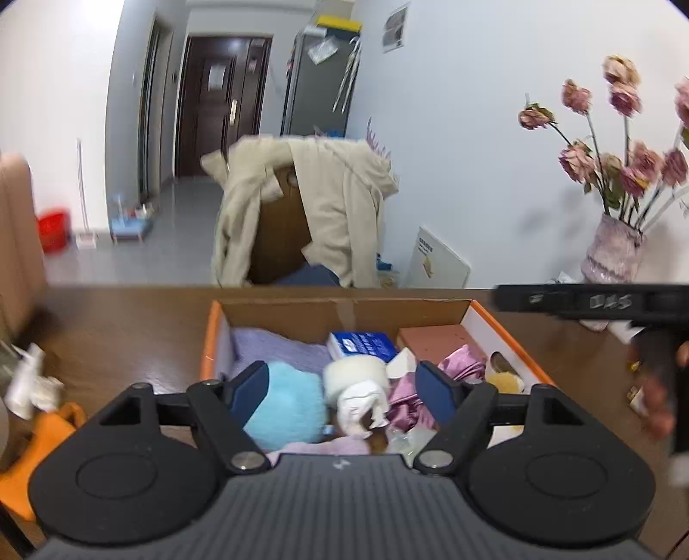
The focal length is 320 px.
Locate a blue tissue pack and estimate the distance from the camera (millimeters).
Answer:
[362,345], 357 millimeters

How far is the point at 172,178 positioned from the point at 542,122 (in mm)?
4562

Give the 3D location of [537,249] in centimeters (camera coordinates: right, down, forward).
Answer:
(56.6, -11.4, 81.5)

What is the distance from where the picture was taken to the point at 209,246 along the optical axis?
2.301 meters

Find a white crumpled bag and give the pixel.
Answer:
(30,384)

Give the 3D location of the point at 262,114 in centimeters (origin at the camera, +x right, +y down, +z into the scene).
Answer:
(-111.5, -236.6, 384.2)

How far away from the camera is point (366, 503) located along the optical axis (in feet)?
0.154

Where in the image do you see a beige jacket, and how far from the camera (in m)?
(310, 216), 0.953 m

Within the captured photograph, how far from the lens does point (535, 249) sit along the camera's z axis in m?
0.825

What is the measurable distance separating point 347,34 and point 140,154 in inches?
94.42

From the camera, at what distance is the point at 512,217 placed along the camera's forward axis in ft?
2.997

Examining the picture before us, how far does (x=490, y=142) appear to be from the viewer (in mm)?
977

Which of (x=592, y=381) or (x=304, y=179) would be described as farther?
(x=304, y=179)

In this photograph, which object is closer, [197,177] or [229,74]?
[229,74]

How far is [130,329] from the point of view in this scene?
349mm

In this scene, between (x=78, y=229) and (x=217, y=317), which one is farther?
(x=78, y=229)

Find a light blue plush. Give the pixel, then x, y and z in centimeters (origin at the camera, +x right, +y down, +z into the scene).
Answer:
[289, 405], at (-4.7, 10.0, 25.9)

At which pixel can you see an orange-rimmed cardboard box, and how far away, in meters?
[209,340], 0.267 meters

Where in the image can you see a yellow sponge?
(504, 381)

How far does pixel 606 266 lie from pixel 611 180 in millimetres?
175

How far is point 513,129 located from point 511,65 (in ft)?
0.841

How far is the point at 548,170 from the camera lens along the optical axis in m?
0.746

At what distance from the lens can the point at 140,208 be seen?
258.0 centimetres
